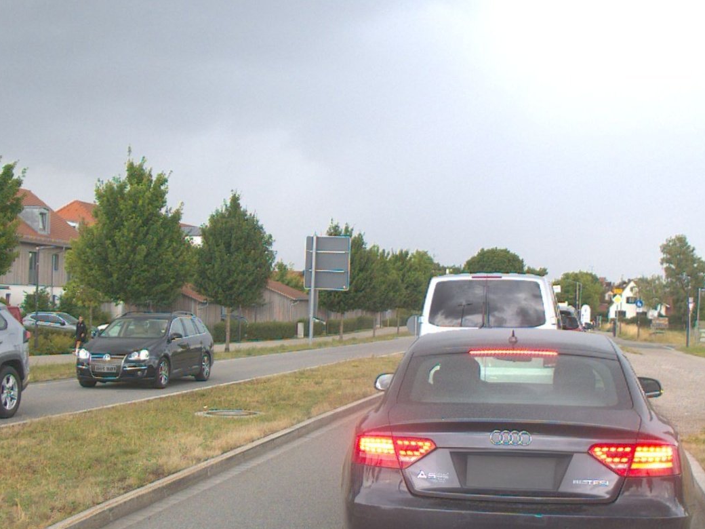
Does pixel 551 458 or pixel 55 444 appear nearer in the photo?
pixel 551 458

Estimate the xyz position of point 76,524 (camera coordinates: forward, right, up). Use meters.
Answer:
(7.31, -1.88, -1.69)

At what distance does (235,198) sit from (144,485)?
139 ft

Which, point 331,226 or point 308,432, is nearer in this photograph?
point 308,432

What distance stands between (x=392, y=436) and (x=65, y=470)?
502 centimetres

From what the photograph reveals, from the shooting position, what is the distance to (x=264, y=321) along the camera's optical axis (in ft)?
253

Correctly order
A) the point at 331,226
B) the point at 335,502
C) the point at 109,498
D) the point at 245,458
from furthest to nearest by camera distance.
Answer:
1. the point at 331,226
2. the point at 245,458
3. the point at 335,502
4. the point at 109,498

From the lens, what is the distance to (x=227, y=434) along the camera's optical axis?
12.4m

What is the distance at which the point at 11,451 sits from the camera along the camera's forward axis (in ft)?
34.6

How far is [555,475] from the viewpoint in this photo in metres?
5.14

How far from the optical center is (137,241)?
37.9m

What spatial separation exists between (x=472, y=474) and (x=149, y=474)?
4881 mm

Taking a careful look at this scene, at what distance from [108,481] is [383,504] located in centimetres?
422

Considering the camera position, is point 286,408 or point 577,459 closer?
point 577,459

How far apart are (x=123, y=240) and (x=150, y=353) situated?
16.8 metres

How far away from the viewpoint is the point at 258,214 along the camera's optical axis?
51.0m

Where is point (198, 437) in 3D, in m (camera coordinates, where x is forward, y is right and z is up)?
(12.00, -1.71, -1.83)

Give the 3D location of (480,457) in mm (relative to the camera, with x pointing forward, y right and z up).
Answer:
(5177, 597, -863)

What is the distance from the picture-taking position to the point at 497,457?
16.9 ft

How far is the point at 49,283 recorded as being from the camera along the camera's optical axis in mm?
77484

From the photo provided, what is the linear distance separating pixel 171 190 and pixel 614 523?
35.2 metres

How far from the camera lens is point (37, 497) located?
26.9 ft

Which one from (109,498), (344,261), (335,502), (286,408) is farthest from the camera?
(344,261)
